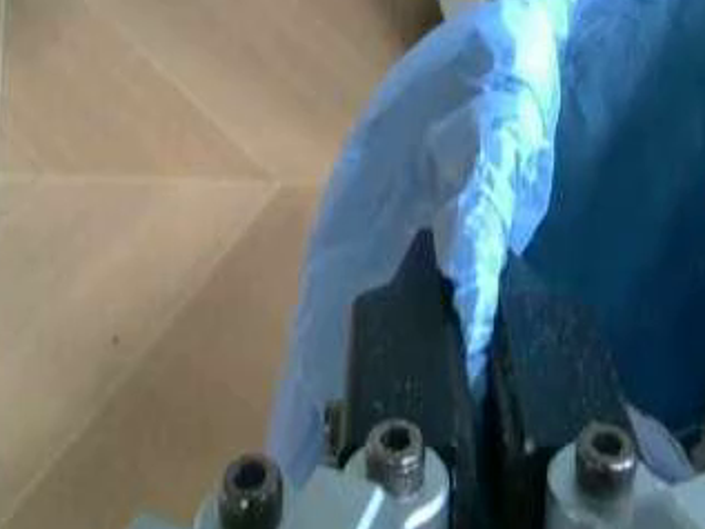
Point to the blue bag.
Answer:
(672,70)

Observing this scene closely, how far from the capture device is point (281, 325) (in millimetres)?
512

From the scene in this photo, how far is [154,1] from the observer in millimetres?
616

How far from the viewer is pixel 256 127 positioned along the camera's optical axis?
587 millimetres

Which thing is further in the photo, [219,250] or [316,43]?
[316,43]

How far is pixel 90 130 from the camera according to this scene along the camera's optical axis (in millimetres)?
539

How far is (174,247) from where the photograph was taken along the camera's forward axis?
0.517 meters

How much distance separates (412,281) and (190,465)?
0.365 m

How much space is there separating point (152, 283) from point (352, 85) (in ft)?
0.767

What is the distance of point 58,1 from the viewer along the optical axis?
585 millimetres

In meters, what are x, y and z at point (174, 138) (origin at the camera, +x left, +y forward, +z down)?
(0.134, 0.558, -0.071)

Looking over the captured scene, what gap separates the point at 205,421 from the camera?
0.467 m

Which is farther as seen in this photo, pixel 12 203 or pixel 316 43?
pixel 316 43

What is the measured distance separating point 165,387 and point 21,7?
0.268m

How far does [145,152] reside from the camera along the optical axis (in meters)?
0.545

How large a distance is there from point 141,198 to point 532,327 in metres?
0.459

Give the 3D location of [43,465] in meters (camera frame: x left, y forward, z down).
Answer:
(0.178, 0.427, 0.088)
